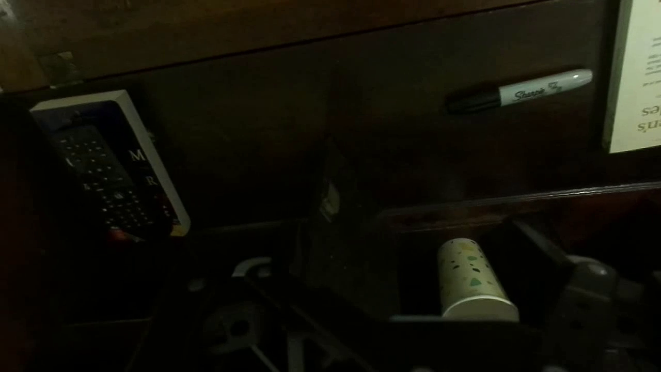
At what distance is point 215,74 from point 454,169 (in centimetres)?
29.2

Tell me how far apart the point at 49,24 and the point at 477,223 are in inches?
20.84

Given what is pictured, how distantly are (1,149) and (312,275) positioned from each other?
43.2 cm

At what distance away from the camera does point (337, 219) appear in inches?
13.76

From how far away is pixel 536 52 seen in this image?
0.369 meters

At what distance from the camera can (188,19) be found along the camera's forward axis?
370 millimetres

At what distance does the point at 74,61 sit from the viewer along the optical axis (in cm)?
40.3

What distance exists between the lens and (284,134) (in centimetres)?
44.1

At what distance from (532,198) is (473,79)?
0.581 ft

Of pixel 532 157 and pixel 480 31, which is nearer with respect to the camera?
pixel 480 31

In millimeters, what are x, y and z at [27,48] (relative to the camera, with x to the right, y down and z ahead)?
(-320, -147, 397)

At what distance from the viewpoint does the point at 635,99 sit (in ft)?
1.227

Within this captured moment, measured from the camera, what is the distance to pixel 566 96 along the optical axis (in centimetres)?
39.3

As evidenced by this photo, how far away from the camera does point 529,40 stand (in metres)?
0.362

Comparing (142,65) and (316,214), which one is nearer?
(316,214)

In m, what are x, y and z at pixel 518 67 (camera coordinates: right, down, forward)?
(0.185, -0.121, 0.378)

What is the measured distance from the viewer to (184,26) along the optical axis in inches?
14.74

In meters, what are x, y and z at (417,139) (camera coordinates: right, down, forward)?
(0.097, -0.057, 0.432)

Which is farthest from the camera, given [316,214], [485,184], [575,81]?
[485,184]

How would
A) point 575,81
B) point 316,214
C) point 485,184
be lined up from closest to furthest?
point 316,214
point 575,81
point 485,184

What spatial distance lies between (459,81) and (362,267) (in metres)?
0.214

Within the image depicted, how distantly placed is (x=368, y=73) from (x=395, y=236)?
220mm

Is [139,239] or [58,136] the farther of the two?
[139,239]
